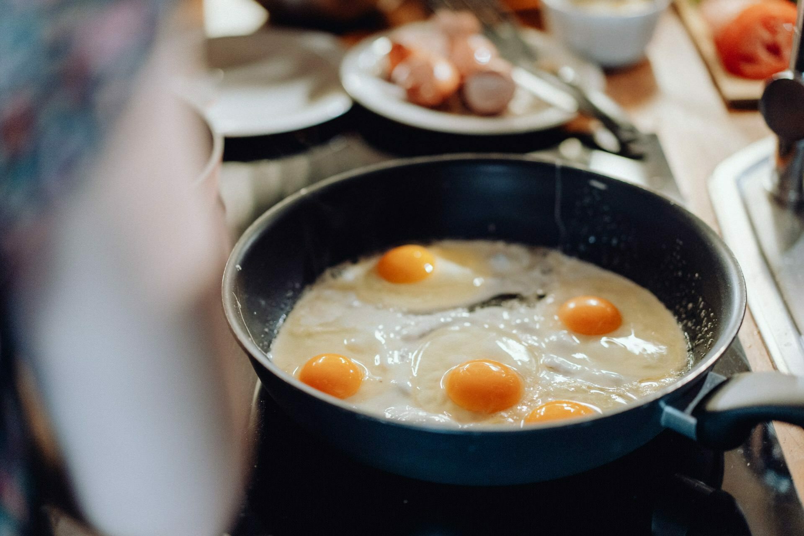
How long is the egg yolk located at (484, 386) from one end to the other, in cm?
3.7 centimetres.
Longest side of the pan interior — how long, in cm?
27.0 centimetres.
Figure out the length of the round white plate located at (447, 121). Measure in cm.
19.6 centimetres.
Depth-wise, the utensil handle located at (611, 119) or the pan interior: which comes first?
The pan interior.
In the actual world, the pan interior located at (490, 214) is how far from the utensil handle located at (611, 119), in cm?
15.7 centimetres.
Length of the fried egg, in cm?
21.5 centimetres.
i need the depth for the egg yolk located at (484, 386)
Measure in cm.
46.8 centimetres.
